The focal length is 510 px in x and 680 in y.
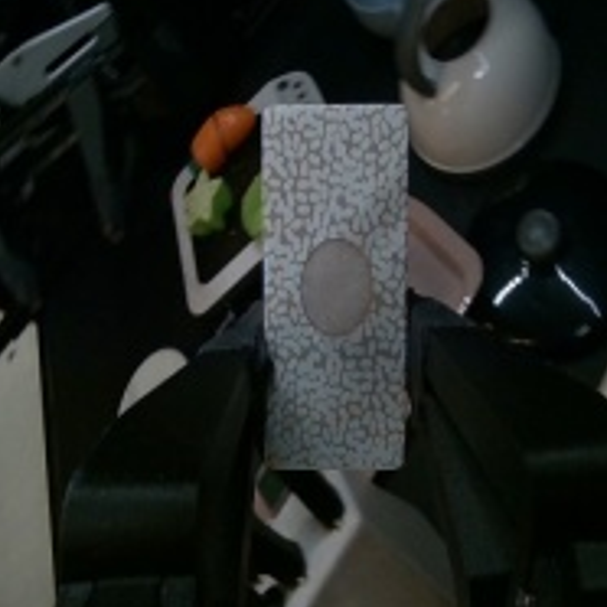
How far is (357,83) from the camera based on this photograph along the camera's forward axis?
0.510 m

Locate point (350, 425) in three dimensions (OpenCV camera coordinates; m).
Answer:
(0.011, 0.022, 0.124)

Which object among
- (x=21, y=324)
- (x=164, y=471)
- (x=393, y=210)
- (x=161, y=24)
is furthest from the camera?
(x=21, y=324)

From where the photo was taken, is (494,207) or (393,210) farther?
(494,207)

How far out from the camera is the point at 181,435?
3.30 inches

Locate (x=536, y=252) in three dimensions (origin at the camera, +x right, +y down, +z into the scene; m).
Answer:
(0.151, -0.025, 0.328)

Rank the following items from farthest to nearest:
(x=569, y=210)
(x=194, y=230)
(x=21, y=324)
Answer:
(x=21, y=324) → (x=194, y=230) → (x=569, y=210)

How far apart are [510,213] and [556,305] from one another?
0.066 meters

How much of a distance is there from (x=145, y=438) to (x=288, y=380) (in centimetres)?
4.7

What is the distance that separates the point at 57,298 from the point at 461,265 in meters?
0.575

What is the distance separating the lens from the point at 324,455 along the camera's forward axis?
12.5 cm

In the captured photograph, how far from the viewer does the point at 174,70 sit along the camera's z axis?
0.610 meters

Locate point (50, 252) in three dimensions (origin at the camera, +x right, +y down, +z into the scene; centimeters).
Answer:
(-37.2, -5.6, 75.2)

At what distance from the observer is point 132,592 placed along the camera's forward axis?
7.2 cm

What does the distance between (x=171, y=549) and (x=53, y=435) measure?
2.009ft

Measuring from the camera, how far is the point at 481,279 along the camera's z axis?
0.358 meters

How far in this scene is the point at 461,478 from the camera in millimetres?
113

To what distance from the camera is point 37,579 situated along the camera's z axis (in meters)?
0.561

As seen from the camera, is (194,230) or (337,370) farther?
(194,230)

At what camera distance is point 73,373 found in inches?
24.80

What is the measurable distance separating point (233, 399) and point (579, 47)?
16.33 inches
